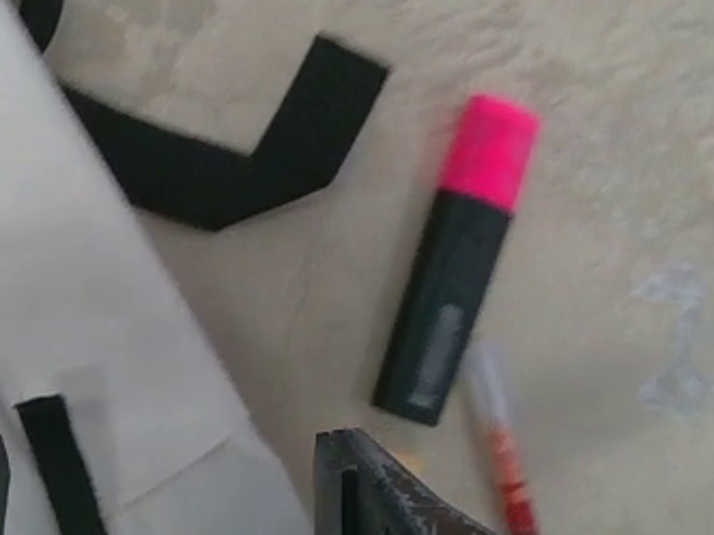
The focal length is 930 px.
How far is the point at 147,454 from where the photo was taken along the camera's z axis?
0.685 feet

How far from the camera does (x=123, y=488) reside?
205mm

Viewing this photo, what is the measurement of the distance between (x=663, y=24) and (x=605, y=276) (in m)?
0.093

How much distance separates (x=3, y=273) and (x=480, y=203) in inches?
6.17

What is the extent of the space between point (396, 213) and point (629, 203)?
0.305 ft

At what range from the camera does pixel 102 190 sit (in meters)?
0.202

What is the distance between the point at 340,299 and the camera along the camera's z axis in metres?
0.293

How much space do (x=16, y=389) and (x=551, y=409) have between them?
0.198 m

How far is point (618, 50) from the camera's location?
341 mm

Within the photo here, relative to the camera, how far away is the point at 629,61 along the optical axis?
34.3cm

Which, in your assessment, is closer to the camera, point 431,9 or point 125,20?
point 125,20

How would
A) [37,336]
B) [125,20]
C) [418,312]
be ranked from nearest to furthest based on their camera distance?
[37,336], [125,20], [418,312]

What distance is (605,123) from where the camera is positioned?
339mm

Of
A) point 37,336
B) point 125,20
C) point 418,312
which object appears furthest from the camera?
point 418,312

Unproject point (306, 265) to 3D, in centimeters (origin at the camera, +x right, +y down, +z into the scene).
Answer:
(-1.7, -0.1, 28.8)

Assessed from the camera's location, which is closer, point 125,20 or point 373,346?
point 125,20

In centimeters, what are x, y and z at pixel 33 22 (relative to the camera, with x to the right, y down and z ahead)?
(-8.4, -6.4, 23.2)

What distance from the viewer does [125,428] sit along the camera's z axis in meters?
0.206

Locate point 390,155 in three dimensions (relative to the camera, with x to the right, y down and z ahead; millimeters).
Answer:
(9, -35, 300)

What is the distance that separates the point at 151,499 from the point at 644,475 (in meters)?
0.206

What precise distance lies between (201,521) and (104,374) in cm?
4.3

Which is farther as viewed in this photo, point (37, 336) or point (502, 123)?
point (502, 123)

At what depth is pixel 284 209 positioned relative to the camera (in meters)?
0.284
